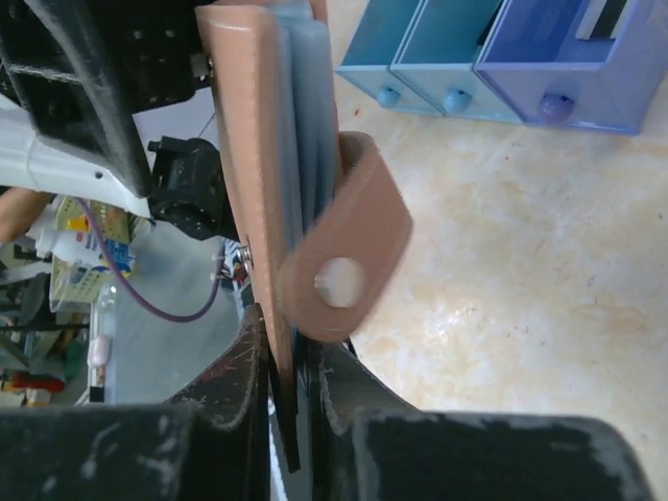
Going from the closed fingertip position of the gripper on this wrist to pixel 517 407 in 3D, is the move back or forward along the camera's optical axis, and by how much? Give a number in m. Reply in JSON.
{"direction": "forward", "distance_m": 0.137}

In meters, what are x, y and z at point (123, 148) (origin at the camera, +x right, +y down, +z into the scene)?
(-0.051, -0.025, 0.106)

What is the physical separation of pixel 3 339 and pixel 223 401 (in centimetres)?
396.4

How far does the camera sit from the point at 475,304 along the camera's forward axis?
1.063 feet

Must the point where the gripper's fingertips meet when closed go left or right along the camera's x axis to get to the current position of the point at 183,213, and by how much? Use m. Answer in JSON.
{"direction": "left", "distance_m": 0.133}

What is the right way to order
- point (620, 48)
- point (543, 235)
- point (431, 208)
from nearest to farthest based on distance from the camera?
point (620, 48) → point (543, 235) → point (431, 208)

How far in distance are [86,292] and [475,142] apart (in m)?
0.823

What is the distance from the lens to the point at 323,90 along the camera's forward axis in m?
0.090

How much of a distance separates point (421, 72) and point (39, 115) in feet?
0.827

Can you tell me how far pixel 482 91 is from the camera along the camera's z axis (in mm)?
308

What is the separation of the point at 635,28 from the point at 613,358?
0.172m

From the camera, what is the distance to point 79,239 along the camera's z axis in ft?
2.446

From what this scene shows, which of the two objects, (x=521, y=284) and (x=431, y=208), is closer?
(x=521, y=284)

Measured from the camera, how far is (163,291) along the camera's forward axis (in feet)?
2.300

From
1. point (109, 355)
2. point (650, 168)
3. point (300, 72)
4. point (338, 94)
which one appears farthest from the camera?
point (109, 355)

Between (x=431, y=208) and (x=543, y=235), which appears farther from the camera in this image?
(x=431, y=208)

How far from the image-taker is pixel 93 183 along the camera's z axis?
405 mm

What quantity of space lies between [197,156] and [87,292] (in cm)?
60.3

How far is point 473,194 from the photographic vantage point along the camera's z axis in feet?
1.152

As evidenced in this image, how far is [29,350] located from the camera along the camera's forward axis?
11.130 feet

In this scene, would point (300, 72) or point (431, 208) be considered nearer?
point (300, 72)

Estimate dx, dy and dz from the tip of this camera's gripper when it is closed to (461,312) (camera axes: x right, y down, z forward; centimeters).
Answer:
(10.5, 2.3, 18.2)

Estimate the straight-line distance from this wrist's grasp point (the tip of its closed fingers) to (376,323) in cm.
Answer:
24.3

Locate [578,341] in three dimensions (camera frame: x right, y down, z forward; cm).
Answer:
(14.3, 5.4, 27.1)

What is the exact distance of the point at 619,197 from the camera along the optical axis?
0.911 ft

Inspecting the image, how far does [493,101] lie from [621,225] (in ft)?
0.380

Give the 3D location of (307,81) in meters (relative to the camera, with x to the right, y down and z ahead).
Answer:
(-0.005, -0.033, 0.087)
